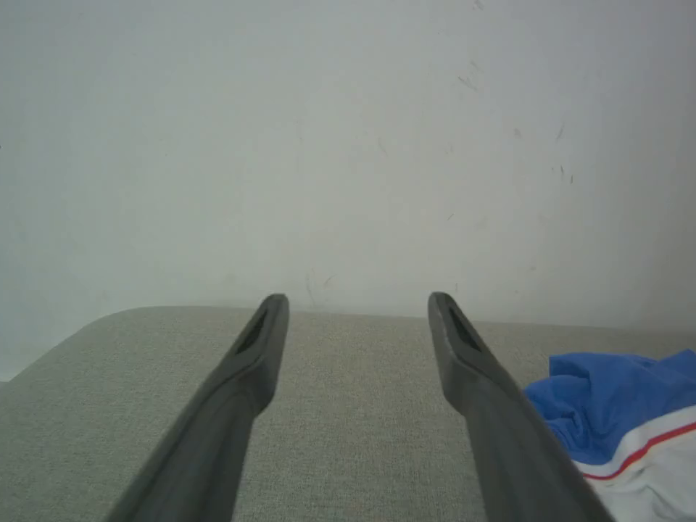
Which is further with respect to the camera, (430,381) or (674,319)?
(674,319)

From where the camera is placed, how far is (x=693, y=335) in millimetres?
459

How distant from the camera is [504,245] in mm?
577

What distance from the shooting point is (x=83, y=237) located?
25.50 inches

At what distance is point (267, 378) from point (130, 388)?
355 millimetres

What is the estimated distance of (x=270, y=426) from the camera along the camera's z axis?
0.308 m

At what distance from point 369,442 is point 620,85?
57.2 centimetres

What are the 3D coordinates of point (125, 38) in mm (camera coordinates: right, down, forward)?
(-321, -320, 514)

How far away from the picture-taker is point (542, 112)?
1.621 feet

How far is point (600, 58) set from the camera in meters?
0.461

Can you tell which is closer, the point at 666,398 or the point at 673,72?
the point at 666,398

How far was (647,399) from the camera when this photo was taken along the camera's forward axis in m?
0.245

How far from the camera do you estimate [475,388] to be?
73mm

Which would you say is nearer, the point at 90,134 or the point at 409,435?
the point at 409,435

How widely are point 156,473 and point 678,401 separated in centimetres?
33.7

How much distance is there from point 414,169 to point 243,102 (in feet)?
0.898

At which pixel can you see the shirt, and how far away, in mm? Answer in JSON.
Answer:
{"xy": [642, 420], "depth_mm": 232}

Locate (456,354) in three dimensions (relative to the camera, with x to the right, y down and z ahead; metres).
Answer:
(0.024, 0.021, 0.080)
